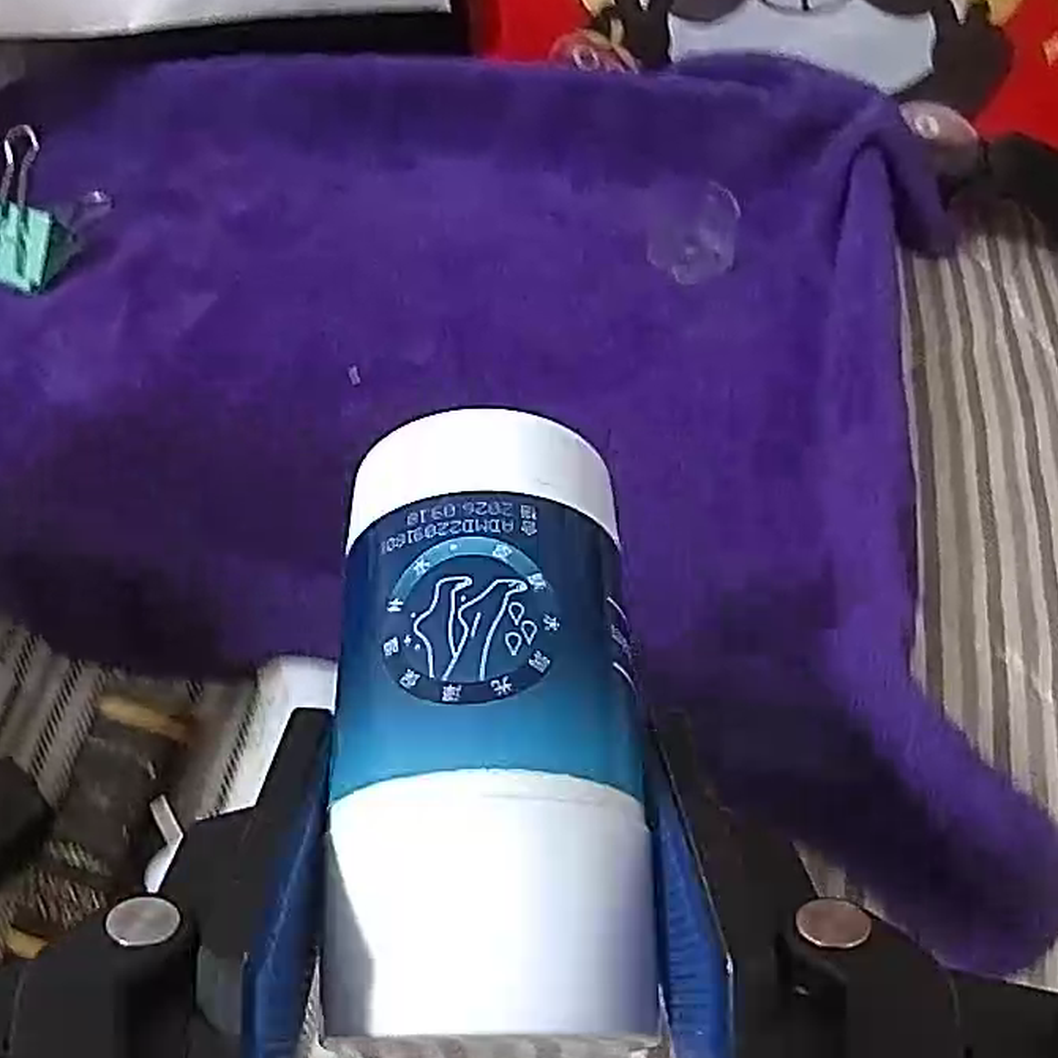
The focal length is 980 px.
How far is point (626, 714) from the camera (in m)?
0.10
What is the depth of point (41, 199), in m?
0.33
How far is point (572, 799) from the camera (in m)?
0.09
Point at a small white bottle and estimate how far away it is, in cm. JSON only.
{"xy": [488, 839], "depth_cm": 8.4}
